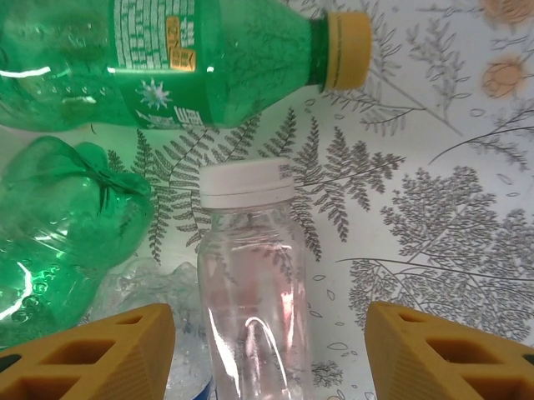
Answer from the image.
### to reach the green bottle at (77, 217) the gripper should move how much each direction in its frame
Use inches.
Shift 3 inches to the left, 0 inches up and 2 inches forward.

